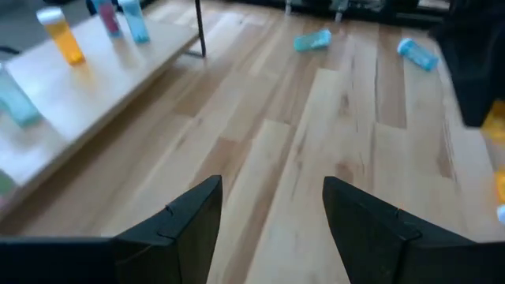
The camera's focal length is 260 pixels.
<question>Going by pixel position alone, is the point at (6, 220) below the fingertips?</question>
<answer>yes</answer>
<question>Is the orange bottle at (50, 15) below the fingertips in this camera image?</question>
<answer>no</answer>
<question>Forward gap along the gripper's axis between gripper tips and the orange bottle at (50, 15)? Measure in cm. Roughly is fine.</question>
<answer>24 cm</answer>
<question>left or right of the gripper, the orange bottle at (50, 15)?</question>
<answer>left</answer>
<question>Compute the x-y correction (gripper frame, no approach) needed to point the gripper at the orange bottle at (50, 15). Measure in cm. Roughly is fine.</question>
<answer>left 25 cm and up 10 cm</answer>
